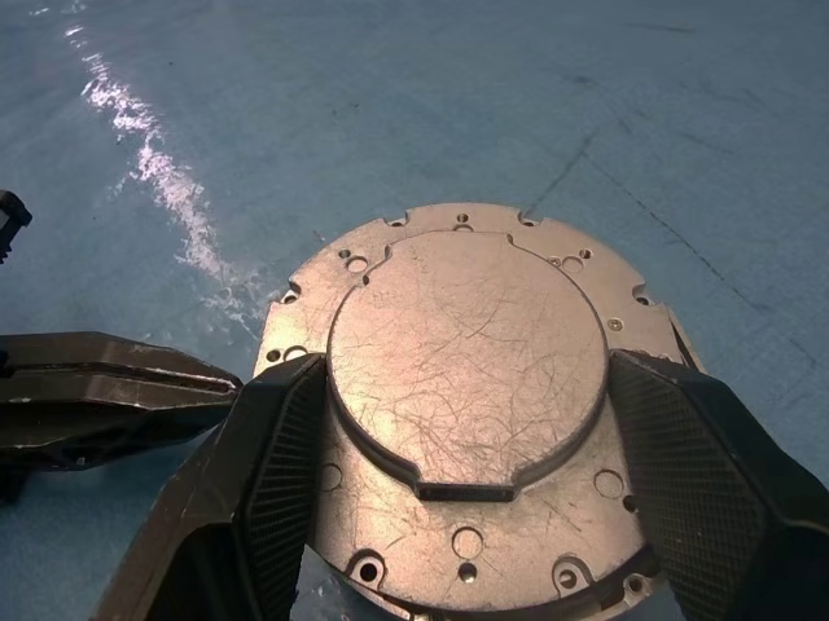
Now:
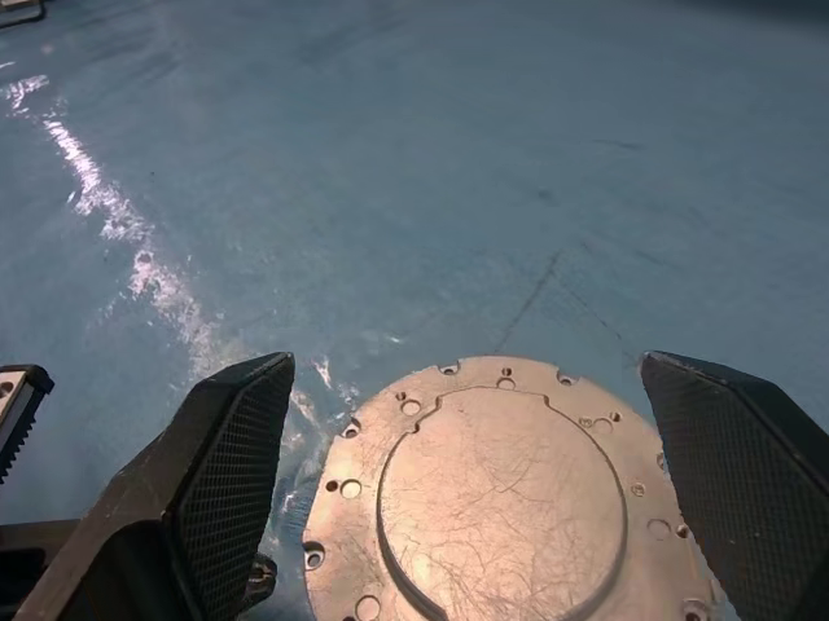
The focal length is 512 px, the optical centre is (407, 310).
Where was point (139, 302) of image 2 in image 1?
[148, 181]
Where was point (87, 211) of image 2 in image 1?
[101, 101]
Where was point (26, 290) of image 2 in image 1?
[39, 171]
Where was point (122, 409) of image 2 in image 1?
[125, 277]
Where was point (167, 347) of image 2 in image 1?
[173, 222]
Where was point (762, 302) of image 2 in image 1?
[826, 183]
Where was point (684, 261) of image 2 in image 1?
[736, 143]
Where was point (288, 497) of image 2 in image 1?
hidden
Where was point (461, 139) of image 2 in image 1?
[495, 25]
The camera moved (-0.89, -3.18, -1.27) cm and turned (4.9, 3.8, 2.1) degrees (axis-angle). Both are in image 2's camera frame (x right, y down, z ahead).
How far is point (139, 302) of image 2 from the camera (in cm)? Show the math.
Match in image 1: (148, 181)
Lens distortion: small
Without the rotation = (148, 181) rotated by (-4.9, -3.8, -2.1) degrees = (105, 233)
Parallax in y = 233 − 302 = -69 px
Pixels from centre = 233 − 310 = -77 px
Depth = (focal length × move down − pixels from centre × move ahead) / parallax = (512 × (-3.18) − (-77) × (-1.27)) / (-69) = (-1628.16 − 97.79) / (-69) = -1725.95 / (-69) = 25.0 cm
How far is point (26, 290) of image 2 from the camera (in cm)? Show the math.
Match in image 1: (39, 171)
Lens distortion: small
Without the rotation = (39, 171) rotated by (-4.9, -3.8, -2.1) degrees = (-12, 226)
Parallax in y = 226 − 290 = -64 px
Pixels from centre = 226 − 310 = -84 px
Depth = (focal length × move down − pixels from centre × move ahead) / parallax = (512 × (-3.18) − (-84) × (-1.27)) / (-64) = (-1628.16 − 106.68) / (-64) = -1734.84 / (-64) = 27.1 cm
